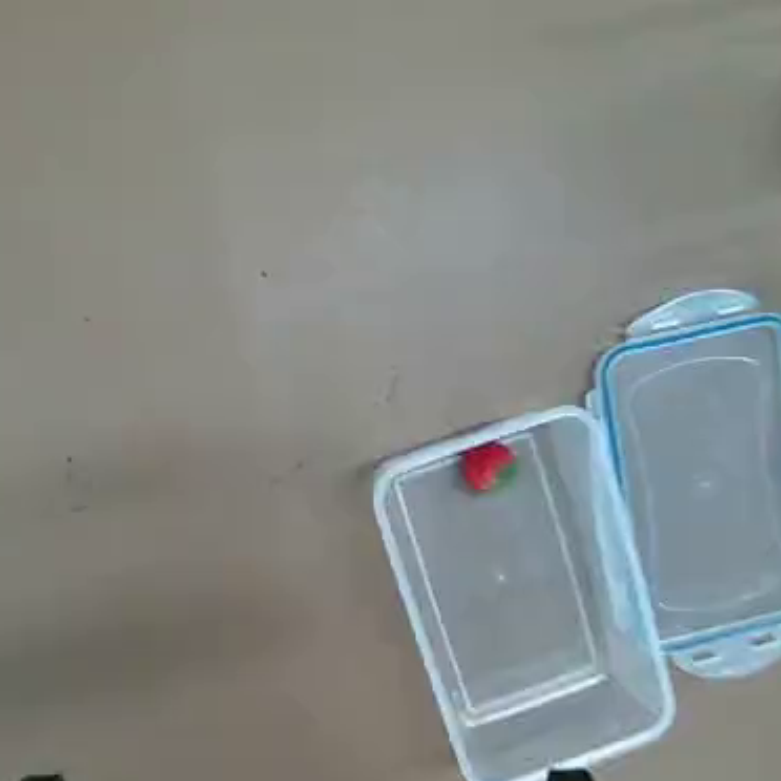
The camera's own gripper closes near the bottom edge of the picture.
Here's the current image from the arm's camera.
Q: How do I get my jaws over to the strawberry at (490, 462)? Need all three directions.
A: Right: 8.3 cm, up: 3.5 cm, forward: 32.0 cm.
